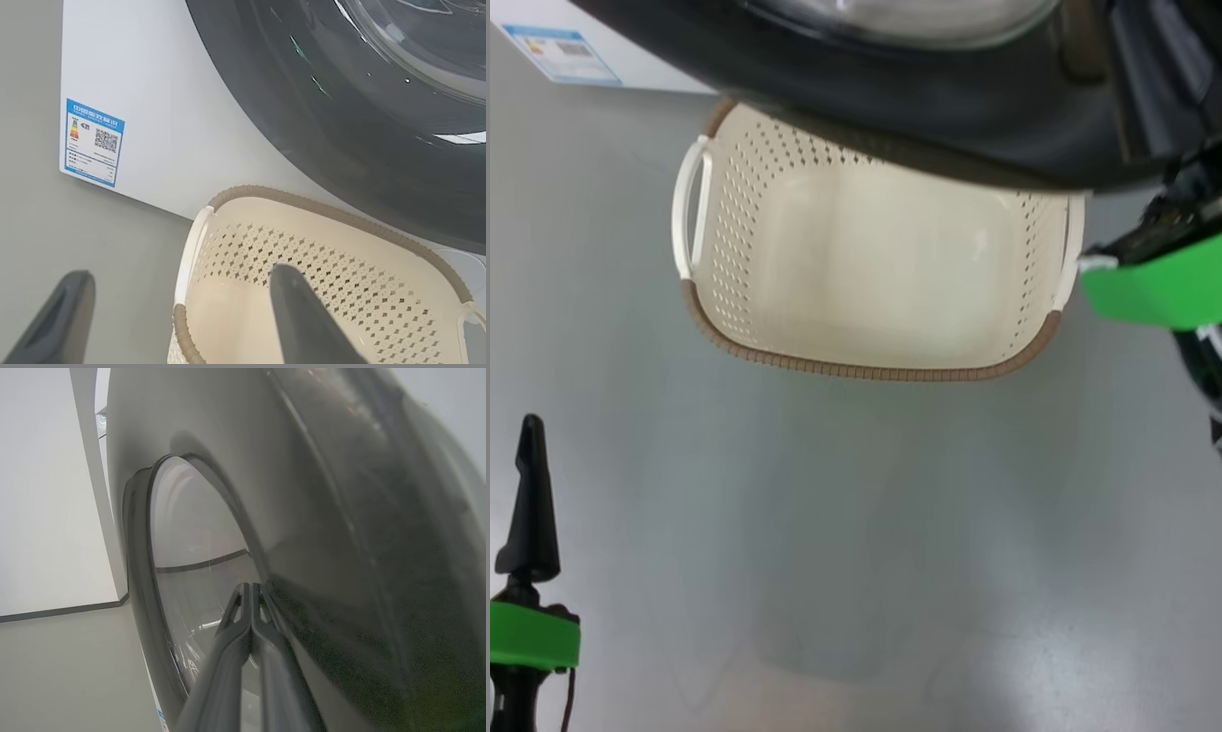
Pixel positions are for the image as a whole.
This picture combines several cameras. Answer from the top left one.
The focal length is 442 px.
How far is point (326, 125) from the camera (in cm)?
33.7
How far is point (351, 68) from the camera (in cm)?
32.6
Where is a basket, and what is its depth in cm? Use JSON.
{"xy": [394, 320], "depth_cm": 47.3}
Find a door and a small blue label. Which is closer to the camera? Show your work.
Door: at (431, 158), depth: about 33.5 cm
Small blue label: at (92, 141), depth: about 47.1 cm
Depths: 33.5 < 47.1
Closer to the camera: door
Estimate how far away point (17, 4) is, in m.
0.754
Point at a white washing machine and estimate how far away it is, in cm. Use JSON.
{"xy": [140, 66], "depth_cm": 39.1}
